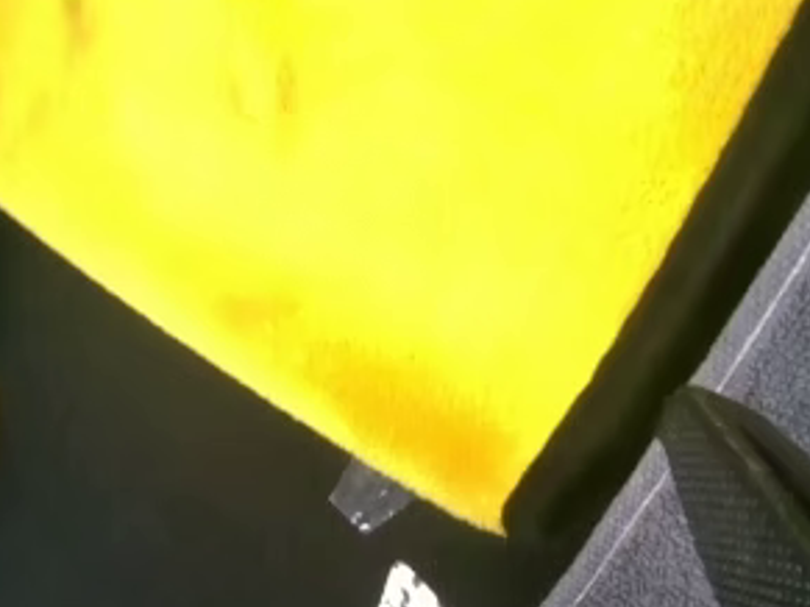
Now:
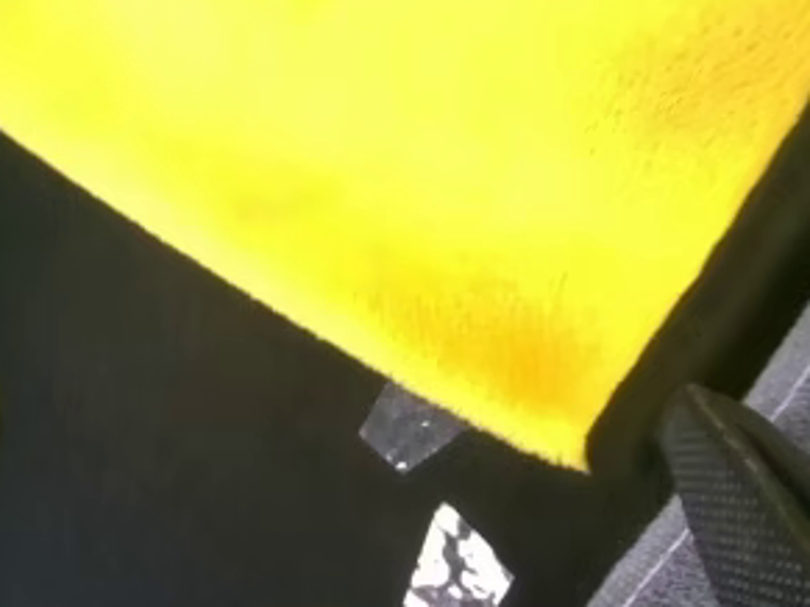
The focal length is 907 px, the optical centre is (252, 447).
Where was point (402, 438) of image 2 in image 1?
[364, 504]
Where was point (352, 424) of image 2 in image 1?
[322, 492]
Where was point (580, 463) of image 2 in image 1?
[499, 529]
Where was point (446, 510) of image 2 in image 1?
[401, 567]
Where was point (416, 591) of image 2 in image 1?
out of view
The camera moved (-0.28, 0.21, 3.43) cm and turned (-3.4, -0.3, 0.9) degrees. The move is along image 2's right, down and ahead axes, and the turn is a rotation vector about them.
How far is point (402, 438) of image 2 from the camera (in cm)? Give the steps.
In image 1: (364, 504)
Lens distortion: small
Corrected for the turn = (364, 504) rotated by (3.4, 0.3, -0.9) degrees = (369, 448)
Disparity in x = 369 - 402 = -33 px
Pixels from centre = 369 - 252 = 117 px
Depth = (focal length * move right - pixels from centre * move ahead) / disparity = (907 * (-0.28) - 117 * 3.43) / (-33) = (-253.96 - 401.31) / (-33) = -655.27 / (-33) = 19.9 cm
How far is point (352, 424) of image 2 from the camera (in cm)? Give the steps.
In image 1: (322, 492)
Lens distortion: small
Corrected for the turn = (322, 492) rotated by (3.4, 0.3, -0.9) degrees = (327, 437)
Disparity in x = 327 - 352 = -25 px
Pixels from centre = 327 - 252 = 75 px
Depth = (focal length * move right - pixels from centre * move ahead) / disparity = (907 * (-0.28) - 75 * 3.43) / (-25) = (-253.96 - 257.25) / (-25) = -511.21 / (-25) = 20.4 cm
